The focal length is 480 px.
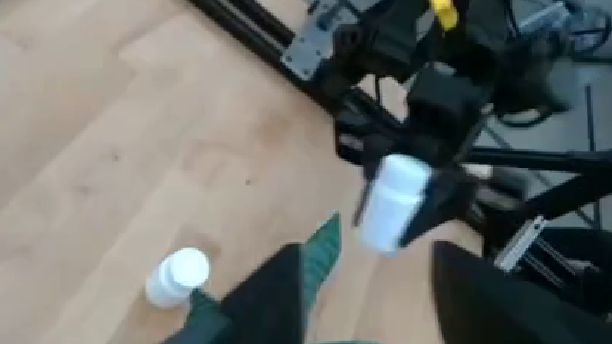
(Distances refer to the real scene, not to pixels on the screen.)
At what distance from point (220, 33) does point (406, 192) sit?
0.422 metres

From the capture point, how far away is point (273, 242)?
22.12 inches

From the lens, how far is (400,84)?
33.32 inches

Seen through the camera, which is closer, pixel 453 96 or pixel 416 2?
pixel 453 96

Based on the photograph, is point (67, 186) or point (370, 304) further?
point (370, 304)

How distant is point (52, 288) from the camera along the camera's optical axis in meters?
0.417

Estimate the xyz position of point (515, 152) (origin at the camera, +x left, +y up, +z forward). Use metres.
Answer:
(-0.301, 0.028, 0.677)

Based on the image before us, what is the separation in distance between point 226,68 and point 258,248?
0.830ft

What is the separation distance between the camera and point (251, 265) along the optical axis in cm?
53.3

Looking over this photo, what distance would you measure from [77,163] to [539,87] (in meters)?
0.436

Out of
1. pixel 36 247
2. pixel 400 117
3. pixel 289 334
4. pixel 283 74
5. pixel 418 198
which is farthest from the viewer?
pixel 400 117

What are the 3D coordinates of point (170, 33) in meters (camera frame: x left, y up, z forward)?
(0.175, 0.179, 0.620)

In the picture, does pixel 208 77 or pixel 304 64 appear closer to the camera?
pixel 208 77

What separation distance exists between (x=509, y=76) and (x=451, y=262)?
1.206ft

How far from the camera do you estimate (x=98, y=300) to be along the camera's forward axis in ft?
1.420

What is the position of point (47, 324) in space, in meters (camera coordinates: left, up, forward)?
(0.216, -0.128, 0.404)

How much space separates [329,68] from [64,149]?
1.228 feet

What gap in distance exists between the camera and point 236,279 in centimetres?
51.5

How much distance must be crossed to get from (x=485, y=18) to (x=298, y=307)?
1.492ft

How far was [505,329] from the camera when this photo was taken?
70 millimetres

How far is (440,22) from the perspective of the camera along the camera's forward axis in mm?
491

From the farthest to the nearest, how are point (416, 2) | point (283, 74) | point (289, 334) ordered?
point (283, 74), point (416, 2), point (289, 334)

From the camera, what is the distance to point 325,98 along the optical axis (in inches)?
27.92
